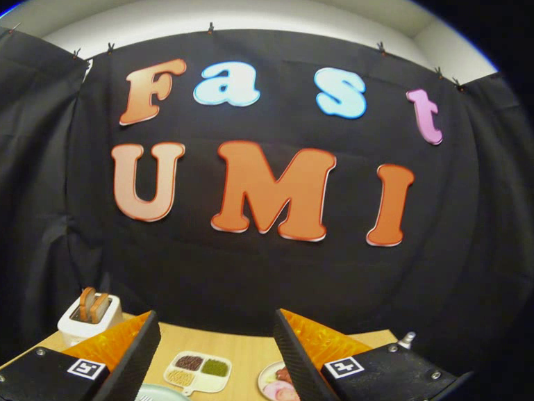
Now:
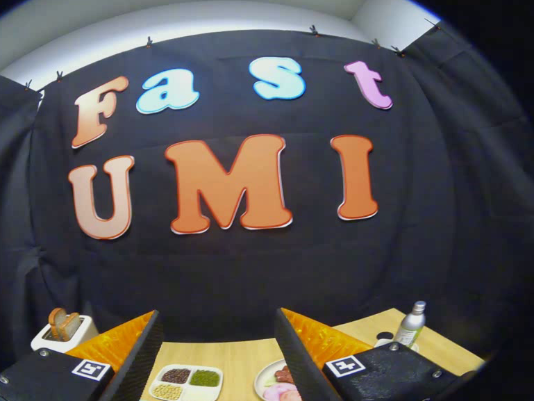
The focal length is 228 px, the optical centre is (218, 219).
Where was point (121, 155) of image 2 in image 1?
[171, 141]
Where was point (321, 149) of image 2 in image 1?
[367, 174]
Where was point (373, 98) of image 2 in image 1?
[427, 131]
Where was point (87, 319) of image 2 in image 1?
[115, 300]
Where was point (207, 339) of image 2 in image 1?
[217, 328]
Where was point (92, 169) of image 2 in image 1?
[139, 149]
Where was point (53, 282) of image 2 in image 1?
[77, 252]
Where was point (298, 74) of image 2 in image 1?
[361, 93]
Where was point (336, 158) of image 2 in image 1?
[378, 185]
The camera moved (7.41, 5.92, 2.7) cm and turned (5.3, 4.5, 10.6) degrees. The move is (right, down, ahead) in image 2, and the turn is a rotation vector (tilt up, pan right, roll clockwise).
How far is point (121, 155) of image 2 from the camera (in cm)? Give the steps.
Same point in image 1: (171, 141)
Lens distortion: too large to triangulate
Depth ~ 72.3 cm
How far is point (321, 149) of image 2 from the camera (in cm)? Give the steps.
Same point in image 1: (367, 174)
Lens distortion: too large to triangulate
Depth ~ 63.1 cm
